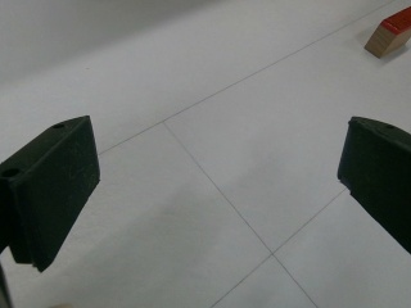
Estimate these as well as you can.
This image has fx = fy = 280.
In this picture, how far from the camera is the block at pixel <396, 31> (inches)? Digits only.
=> 7.6
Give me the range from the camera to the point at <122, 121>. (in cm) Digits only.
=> 16.1
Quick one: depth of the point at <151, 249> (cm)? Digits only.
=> 12.5
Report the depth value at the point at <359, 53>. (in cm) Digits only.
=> 21.4
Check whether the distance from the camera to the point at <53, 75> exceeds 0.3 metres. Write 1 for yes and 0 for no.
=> 0
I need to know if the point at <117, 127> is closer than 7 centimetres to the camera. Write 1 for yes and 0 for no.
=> 0
